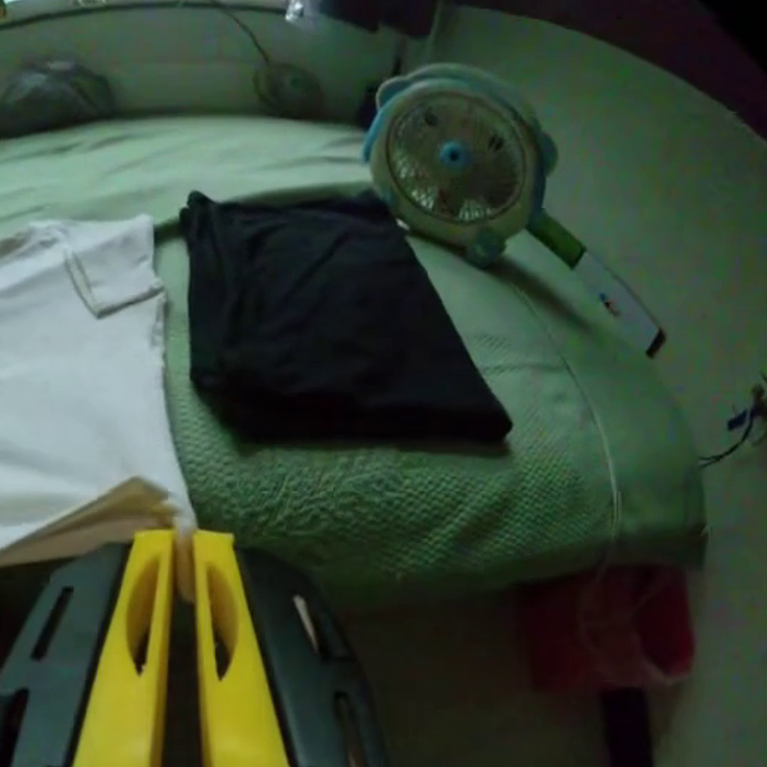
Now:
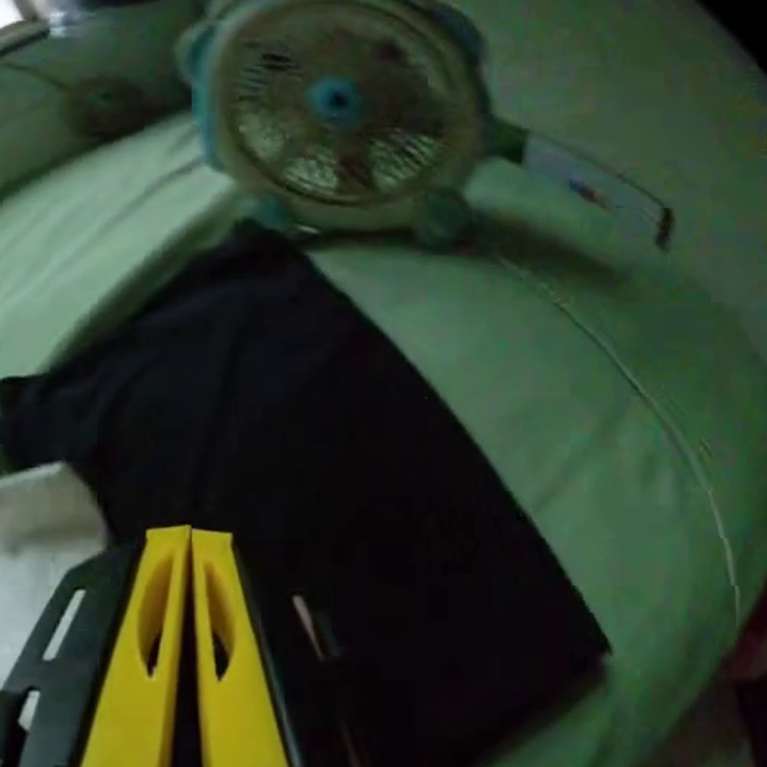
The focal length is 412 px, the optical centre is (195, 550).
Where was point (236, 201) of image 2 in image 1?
[367, 185]
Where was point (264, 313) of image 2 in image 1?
[360, 235]
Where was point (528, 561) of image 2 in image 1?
[469, 377]
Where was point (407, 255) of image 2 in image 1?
[456, 259]
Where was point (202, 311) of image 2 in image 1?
[324, 221]
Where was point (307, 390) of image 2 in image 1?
[371, 268]
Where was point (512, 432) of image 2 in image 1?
[479, 343]
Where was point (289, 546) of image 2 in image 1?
[340, 312]
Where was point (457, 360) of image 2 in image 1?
[461, 305]
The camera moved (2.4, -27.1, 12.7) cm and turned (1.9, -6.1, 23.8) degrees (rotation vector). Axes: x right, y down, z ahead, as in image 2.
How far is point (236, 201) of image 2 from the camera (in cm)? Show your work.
Match in image 1: (367, 185)
Lens distortion: too large to triangulate
Depth by eye ≈ 41.3 cm
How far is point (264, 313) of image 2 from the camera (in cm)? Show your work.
Match in image 1: (360, 235)
Lens distortion: too large to triangulate
Depth by eye ≈ 30.1 cm
